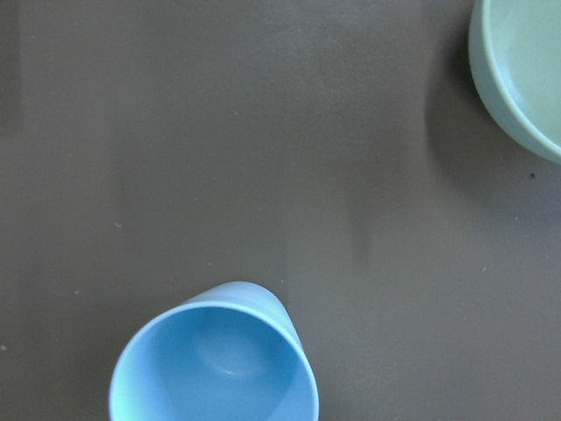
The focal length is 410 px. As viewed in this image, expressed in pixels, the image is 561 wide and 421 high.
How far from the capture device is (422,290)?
23.2 centimetres

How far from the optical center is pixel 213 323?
23.3 centimetres

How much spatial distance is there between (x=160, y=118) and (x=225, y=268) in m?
0.094

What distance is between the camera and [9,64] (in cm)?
23.3

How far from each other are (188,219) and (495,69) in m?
0.171

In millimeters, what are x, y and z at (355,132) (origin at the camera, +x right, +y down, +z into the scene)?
(42, -44, 230)

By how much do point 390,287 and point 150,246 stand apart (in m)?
0.140

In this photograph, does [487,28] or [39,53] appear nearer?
[487,28]

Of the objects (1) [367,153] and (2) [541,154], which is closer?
(2) [541,154]

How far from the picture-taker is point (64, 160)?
0.767ft

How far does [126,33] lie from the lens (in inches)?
9.09

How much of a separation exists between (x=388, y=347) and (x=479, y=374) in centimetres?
5.5

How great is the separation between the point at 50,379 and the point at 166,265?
97 mm

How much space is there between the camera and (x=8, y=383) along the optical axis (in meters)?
0.238

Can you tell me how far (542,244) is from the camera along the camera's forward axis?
0.230 meters

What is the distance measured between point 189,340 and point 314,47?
0.583ft

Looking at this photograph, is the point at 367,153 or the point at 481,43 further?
the point at 367,153

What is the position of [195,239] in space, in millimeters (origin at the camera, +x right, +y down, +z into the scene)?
(-50, 18, 234)

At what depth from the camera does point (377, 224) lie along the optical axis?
0.231m

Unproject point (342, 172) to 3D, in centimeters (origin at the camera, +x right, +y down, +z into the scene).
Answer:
(3.5, -2.1, 23.1)

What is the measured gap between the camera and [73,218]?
9.24 inches
